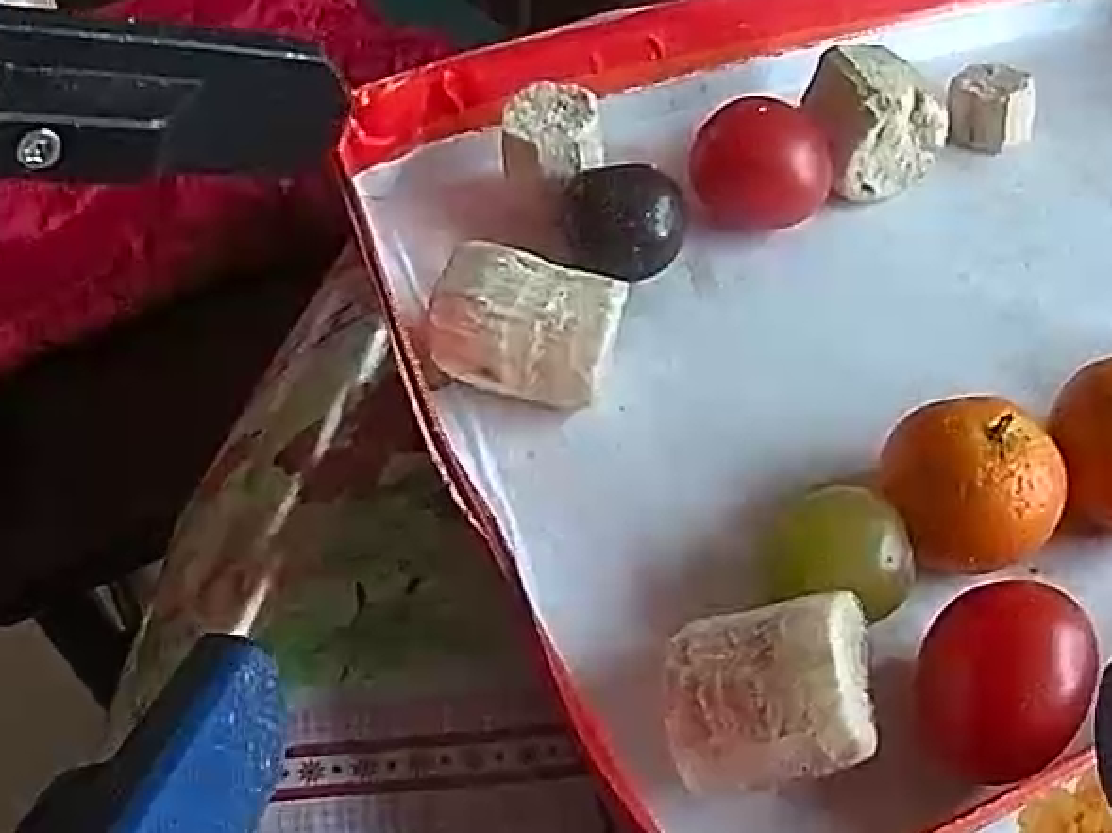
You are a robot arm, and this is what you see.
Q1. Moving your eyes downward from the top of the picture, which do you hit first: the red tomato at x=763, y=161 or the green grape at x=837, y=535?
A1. the red tomato

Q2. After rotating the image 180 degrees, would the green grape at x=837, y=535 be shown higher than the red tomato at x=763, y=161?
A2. yes

